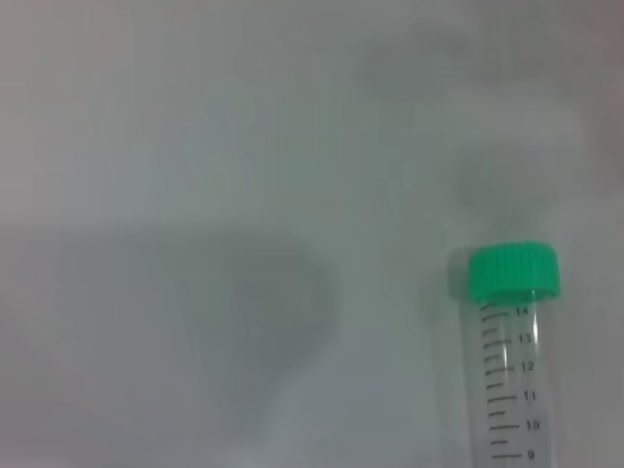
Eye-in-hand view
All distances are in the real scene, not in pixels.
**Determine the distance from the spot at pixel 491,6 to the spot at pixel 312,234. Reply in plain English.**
My estimate is 8.4 cm.

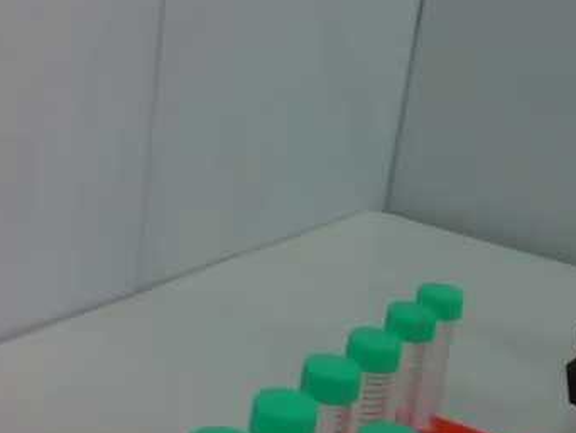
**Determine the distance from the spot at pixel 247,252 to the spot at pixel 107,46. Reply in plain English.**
My estimate is 25.7 cm.

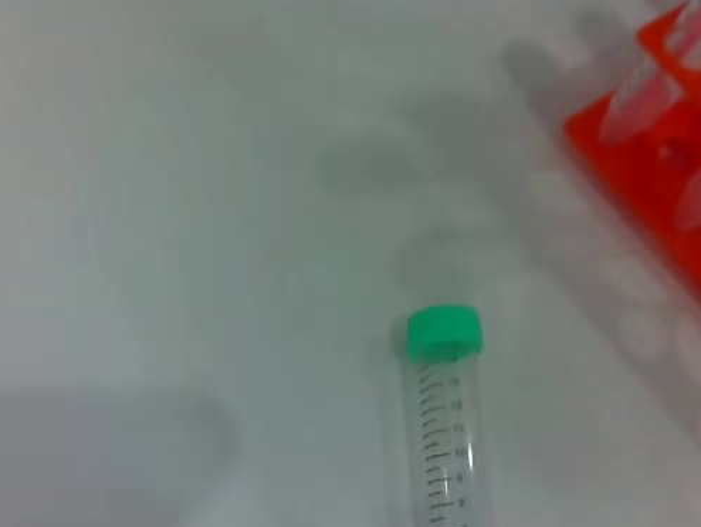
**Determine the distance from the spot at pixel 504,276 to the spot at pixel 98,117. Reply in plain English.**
My estimate is 13.3 cm.

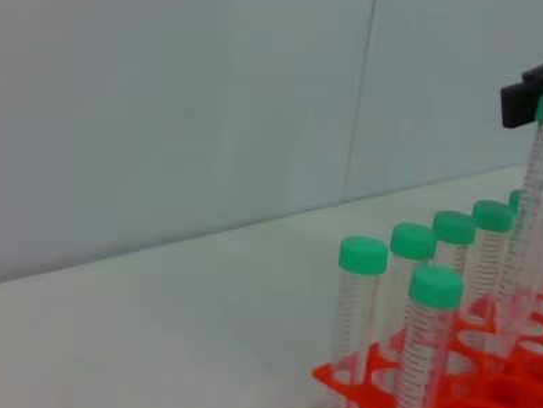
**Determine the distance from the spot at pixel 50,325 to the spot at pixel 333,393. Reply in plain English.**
My estimate is 20.2 cm.

